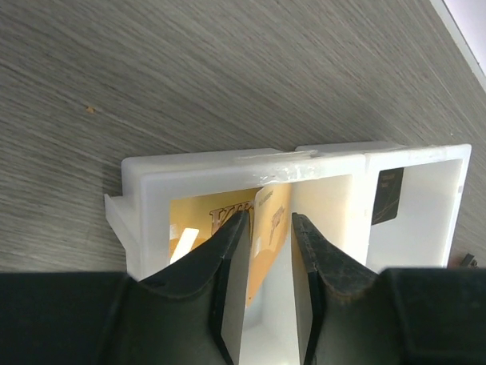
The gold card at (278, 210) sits 63 mm from the gripper's fingertips.
